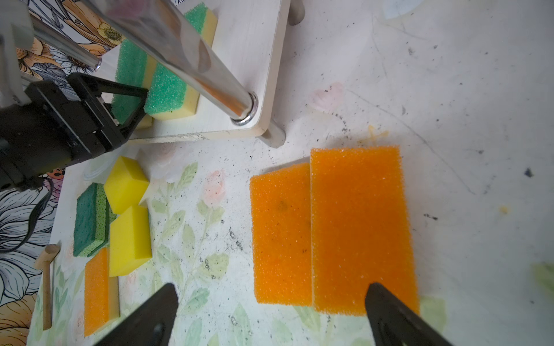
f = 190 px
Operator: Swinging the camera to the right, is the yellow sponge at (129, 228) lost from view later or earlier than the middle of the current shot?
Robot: Earlier
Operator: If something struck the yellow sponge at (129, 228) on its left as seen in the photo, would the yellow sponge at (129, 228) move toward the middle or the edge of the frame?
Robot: The middle
